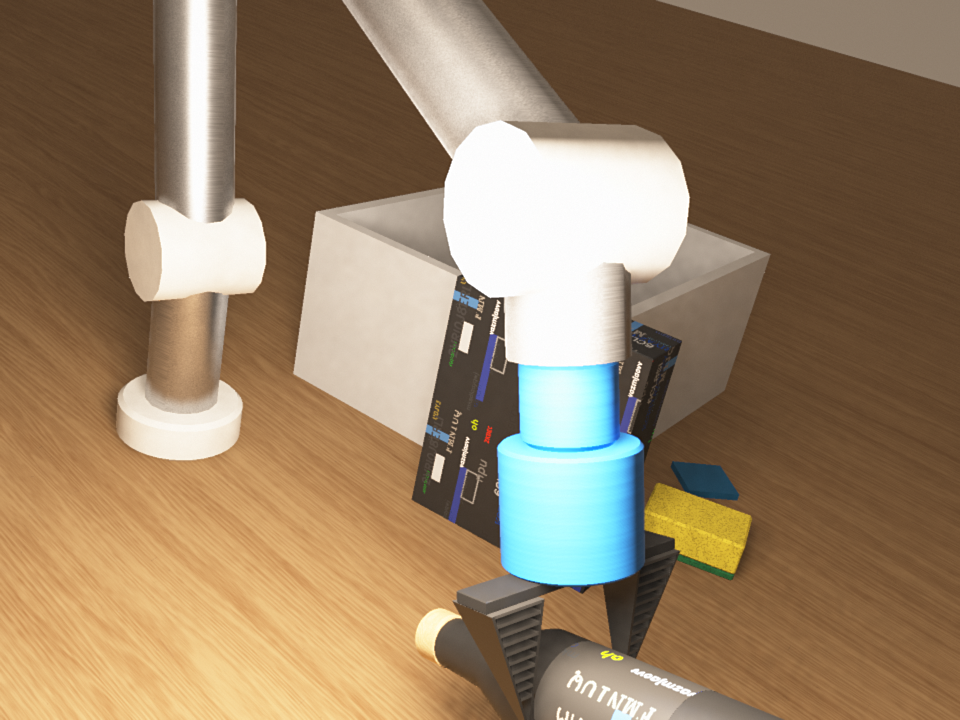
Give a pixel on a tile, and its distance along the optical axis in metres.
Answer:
(704,480), 1.000 metres

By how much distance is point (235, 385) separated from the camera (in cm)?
99.7

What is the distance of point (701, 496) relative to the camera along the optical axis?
0.98 metres

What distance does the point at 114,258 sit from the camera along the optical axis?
1206 millimetres

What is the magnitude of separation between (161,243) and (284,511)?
228 mm

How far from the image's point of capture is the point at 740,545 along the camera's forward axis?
0.86 m

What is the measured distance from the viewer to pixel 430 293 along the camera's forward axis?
915 mm

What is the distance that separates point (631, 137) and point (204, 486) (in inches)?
19.81

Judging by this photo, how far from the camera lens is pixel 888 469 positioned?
3.662 ft

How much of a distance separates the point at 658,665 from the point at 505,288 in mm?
399

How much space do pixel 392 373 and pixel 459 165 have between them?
0.50 metres

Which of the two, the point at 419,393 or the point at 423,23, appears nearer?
the point at 423,23

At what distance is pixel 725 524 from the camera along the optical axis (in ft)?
2.89

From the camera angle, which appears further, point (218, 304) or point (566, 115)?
point (218, 304)

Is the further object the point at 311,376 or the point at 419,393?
the point at 311,376

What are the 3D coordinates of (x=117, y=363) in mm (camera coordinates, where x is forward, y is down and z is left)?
(990, 3, 341)

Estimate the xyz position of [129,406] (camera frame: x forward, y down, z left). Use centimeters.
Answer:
(85.9, 3.8, 28.6)

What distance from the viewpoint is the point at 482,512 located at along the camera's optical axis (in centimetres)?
84.3
